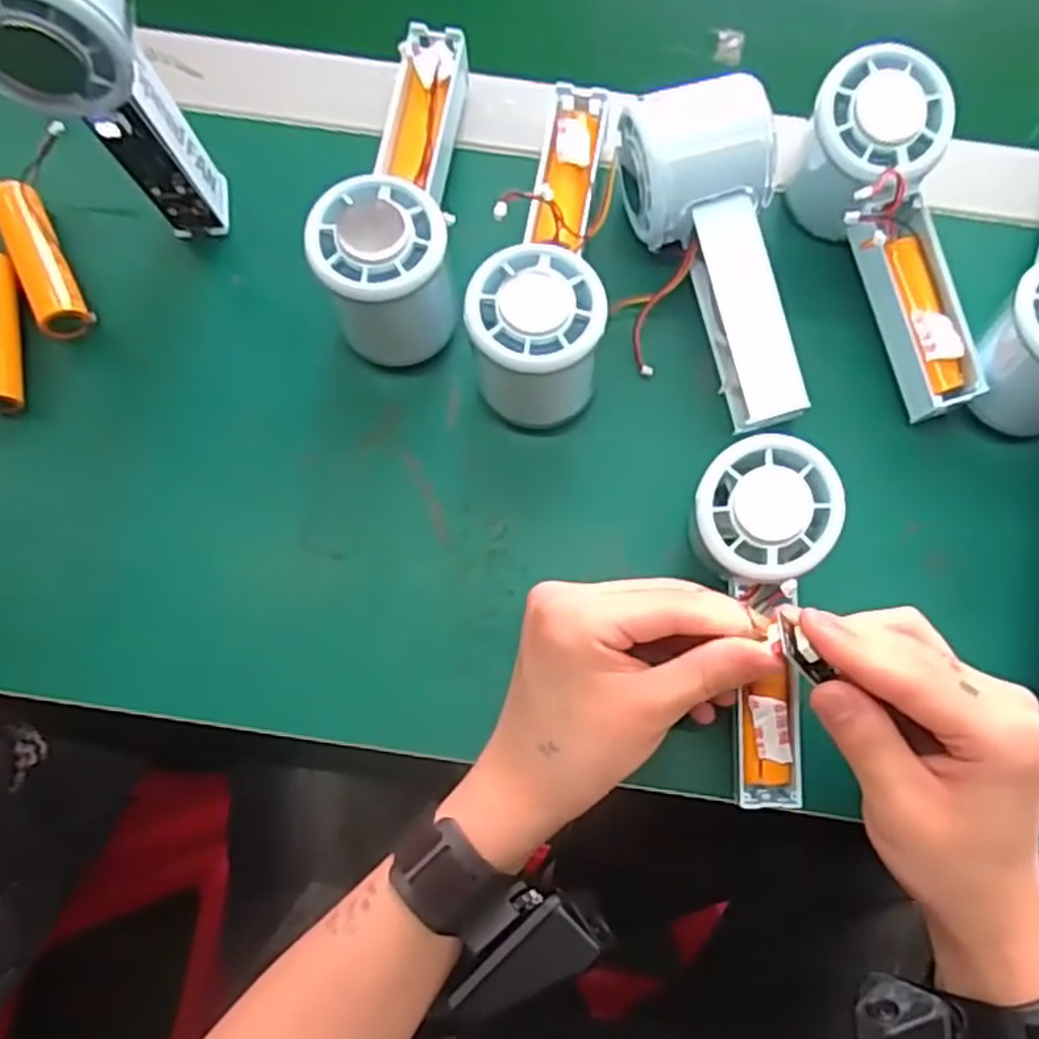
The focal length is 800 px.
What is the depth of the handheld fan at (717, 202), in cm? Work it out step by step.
Opposite edges: (696, 80), (738, 432)
Real span: about 16.3 cm
Span in pixels = sqrt((738 - 696)^2 + (432 - 80)^2) = 354 px
Depth = focal length * real span / span in pixels = 800 * 16.3 / 354 = 36.8 cm
